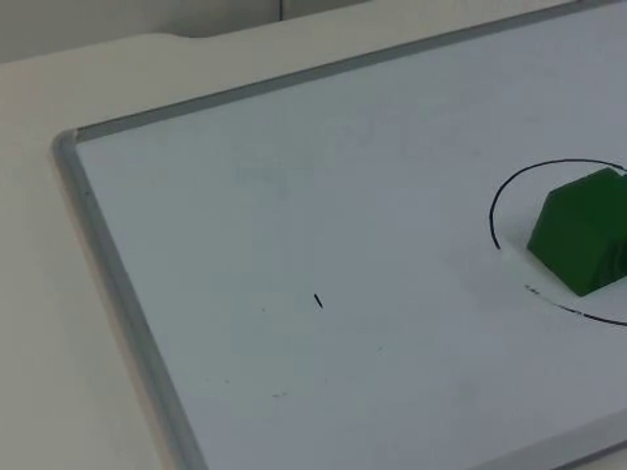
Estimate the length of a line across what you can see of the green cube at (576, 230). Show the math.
True size ~ 6.9 cm
Opposite edges: (576, 180), (576, 294)
Apparent size = 294 - 180 = 114 px
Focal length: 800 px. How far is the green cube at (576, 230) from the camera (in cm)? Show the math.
Depth = focal length * true size / apparent size = 800 * 6.9 / 114 = 48.4 cm
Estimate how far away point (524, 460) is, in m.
0.43
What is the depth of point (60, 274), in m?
0.54
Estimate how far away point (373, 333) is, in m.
0.49
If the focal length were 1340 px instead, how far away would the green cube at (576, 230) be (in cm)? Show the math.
Depth = focal length * true size / apparent size = 1340 * 6.9 / 114 = 81.1 cm
